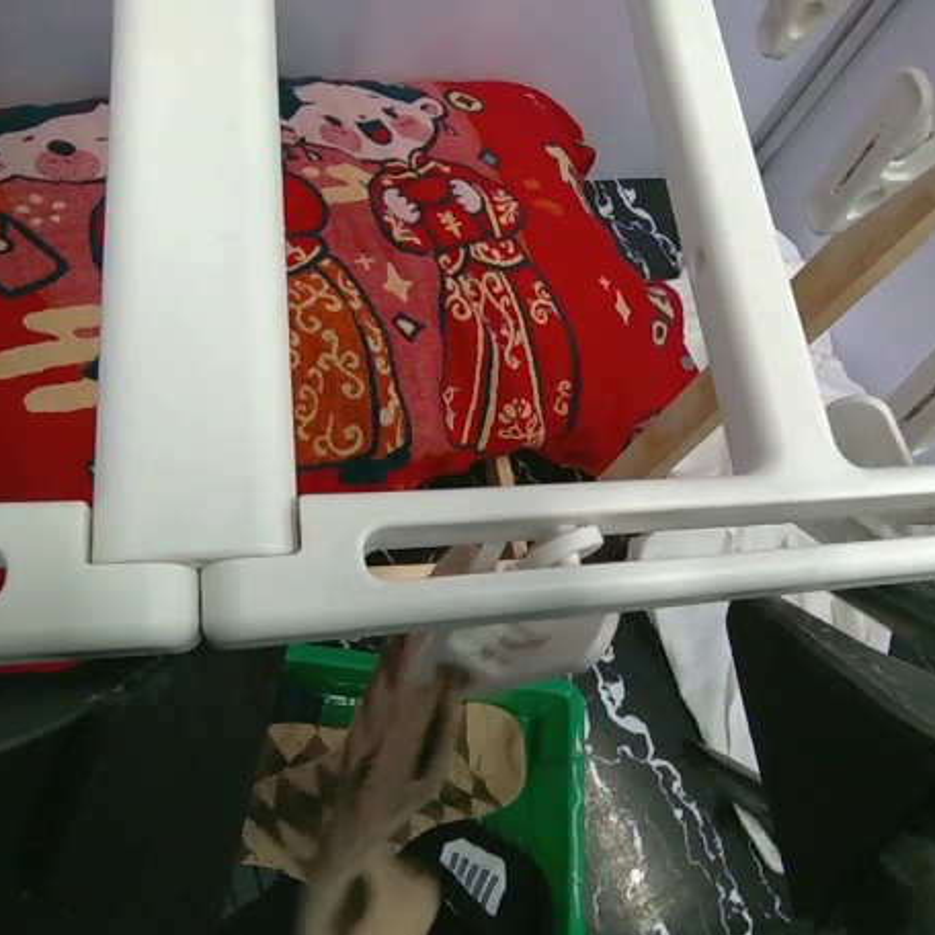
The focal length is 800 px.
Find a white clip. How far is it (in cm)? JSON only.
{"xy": [917, 128], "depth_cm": 20.5}
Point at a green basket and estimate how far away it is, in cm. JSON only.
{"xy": [544, 821], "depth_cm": 50.8}
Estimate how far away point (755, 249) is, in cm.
13.9
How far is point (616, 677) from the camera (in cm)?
61.4
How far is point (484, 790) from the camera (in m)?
0.513
